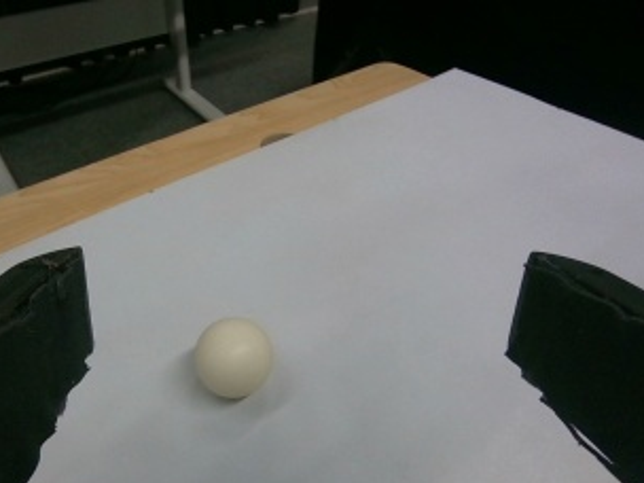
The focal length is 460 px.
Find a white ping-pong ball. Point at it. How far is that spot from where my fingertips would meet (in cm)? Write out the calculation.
Where the fingertips would meet: at (297, 285), depth ~ 11.4 cm
White ping-pong ball: at (234, 354), depth ~ 21.7 cm
Ahead = object depth - fingertip depth = 21.7 - 11.4 = 10.3 cm
Right of the fingertips ~ -2.1 cm
Down from the fingertips ~ 3.9 cm
Total distance = sqrt(ahead**2 + right**2 + down**2) = sqrt(10.3**2 + (-2.1)**2 + 3.9**2) = 11.2 cm
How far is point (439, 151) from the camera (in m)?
0.41
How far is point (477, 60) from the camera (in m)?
1.02
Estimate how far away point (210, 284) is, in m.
0.29
